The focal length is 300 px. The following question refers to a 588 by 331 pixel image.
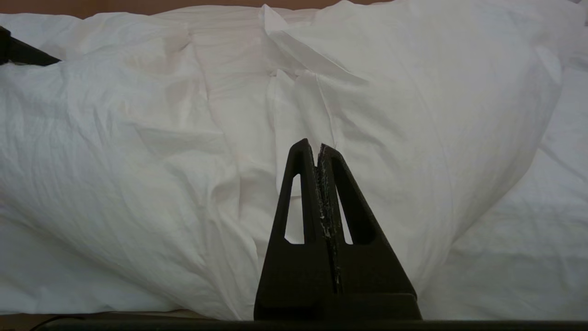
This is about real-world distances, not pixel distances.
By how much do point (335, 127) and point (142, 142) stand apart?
0.698 feet

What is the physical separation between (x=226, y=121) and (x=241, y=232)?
153 millimetres

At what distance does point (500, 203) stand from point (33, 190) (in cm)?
53.7

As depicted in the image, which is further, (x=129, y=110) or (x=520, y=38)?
(x=520, y=38)

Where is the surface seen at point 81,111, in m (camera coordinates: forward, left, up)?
(0.337, 0.244, 0.066)

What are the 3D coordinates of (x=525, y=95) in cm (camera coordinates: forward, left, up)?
(36.1, -28.2, 9.0)

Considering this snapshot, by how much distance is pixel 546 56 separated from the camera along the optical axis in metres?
0.408

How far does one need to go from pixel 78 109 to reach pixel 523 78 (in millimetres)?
536

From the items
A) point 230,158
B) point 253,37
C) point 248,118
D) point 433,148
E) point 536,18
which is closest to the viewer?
point 433,148

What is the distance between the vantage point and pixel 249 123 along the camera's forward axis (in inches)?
15.49

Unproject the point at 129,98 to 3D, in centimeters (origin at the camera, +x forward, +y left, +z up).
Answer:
(35.2, 19.7, 8.4)

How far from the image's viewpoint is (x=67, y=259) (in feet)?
1.421

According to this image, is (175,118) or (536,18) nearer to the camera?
(175,118)

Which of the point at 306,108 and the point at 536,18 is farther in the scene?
the point at 536,18

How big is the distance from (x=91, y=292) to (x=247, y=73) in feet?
1.457

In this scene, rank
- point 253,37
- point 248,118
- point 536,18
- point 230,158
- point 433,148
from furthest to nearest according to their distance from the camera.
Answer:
point 253,37, point 536,18, point 248,118, point 230,158, point 433,148

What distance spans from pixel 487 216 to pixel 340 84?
23.9 centimetres

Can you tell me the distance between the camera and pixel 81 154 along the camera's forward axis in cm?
31.7

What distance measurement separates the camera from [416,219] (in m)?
0.290

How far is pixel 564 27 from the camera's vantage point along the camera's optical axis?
1.607ft

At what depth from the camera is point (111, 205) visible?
0.312 m

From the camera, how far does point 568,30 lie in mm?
492

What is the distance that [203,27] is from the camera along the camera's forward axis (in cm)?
102.9
